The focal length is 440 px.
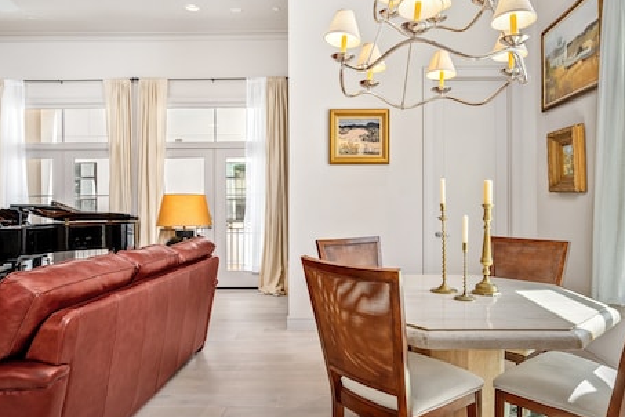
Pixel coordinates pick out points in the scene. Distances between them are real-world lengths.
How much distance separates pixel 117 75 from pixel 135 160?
3.85 ft

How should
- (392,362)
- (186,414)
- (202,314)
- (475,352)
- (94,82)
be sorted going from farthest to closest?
(94,82), (202,314), (186,414), (475,352), (392,362)

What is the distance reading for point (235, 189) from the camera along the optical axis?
20.7 ft

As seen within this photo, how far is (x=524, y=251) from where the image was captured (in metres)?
2.68

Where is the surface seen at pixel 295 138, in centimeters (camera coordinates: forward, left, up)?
(421, 14, 65)

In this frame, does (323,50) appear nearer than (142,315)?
No

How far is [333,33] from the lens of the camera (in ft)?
6.93

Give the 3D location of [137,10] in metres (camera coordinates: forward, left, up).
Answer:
(5.50, 2.05, 2.34)

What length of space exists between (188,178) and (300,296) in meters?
2.92

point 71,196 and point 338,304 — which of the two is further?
point 71,196

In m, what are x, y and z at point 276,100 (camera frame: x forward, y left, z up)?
(5.97, 0.46, 1.43)

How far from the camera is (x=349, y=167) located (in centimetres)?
419

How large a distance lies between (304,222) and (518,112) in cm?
225

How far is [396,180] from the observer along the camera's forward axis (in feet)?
13.6

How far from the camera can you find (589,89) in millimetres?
2976

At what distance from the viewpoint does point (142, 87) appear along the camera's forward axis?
6097 millimetres

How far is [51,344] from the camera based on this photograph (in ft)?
5.38

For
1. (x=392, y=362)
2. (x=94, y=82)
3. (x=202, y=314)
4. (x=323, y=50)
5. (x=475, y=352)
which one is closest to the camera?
(x=392, y=362)

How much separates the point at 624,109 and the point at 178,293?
2847 millimetres

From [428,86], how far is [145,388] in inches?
132

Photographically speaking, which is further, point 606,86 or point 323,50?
point 323,50

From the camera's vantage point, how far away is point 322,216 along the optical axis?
4.20 meters

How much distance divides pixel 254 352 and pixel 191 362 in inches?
18.8
